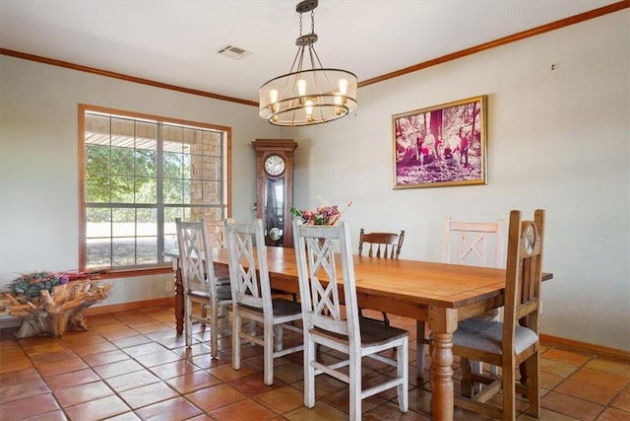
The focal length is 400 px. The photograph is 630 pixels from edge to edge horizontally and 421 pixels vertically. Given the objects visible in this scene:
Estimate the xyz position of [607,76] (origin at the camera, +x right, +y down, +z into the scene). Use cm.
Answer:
(213, -97, 292)

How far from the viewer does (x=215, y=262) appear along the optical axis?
9.87 ft

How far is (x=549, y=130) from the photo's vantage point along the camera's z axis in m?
3.20

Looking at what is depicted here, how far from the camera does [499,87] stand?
138 inches

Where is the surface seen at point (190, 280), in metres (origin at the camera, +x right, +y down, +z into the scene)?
(-0.97, 0.54, 3.13)

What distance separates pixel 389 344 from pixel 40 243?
352cm

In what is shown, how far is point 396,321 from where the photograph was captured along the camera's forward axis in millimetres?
3889

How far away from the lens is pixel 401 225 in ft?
13.9

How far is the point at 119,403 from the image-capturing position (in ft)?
7.22

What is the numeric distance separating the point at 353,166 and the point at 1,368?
3.64 m

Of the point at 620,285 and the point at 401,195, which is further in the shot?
the point at 401,195

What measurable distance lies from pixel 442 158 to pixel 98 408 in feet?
10.8

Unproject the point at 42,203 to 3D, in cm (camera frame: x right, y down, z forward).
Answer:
(-261, -7, 385)

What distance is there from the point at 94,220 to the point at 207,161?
148cm

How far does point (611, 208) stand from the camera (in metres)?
2.90

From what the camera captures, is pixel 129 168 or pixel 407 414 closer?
pixel 407 414

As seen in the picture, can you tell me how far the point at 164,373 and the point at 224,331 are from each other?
62cm

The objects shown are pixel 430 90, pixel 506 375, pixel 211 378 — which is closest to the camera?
pixel 506 375

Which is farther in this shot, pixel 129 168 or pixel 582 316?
pixel 129 168

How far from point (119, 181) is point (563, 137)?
4292 mm

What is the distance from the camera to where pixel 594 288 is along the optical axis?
118 inches

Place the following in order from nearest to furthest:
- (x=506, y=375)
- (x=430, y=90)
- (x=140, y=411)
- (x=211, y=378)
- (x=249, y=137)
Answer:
(x=506, y=375) → (x=140, y=411) → (x=211, y=378) → (x=430, y=90) → (x=249, y=137)

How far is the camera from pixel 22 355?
2.97 meters
